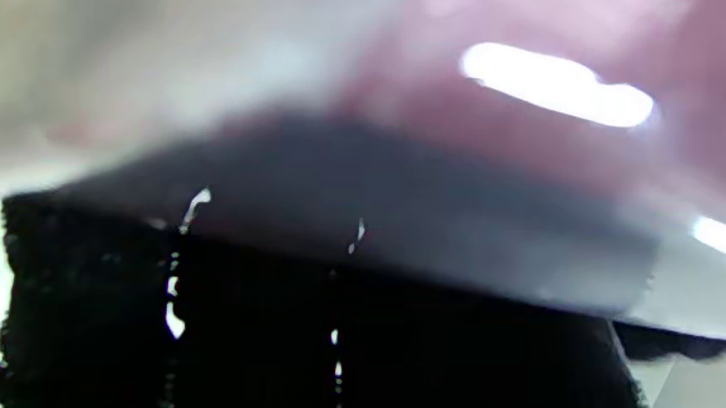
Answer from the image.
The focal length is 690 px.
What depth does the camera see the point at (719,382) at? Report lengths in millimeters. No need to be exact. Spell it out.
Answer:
seven hundred forty-four millimetres
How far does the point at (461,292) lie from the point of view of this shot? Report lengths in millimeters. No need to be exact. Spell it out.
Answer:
ninety-three millimetres
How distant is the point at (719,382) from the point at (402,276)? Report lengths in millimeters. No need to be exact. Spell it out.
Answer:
seven hundred seventy-six millimetres
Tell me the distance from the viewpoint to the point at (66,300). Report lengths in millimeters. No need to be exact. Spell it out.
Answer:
ninety-four millimetres
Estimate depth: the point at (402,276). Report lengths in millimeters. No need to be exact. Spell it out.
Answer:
ninety-four millimetres
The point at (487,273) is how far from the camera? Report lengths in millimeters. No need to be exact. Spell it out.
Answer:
ninety-one millimetres
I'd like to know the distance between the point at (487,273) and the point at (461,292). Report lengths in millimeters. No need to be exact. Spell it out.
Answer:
five millimetres
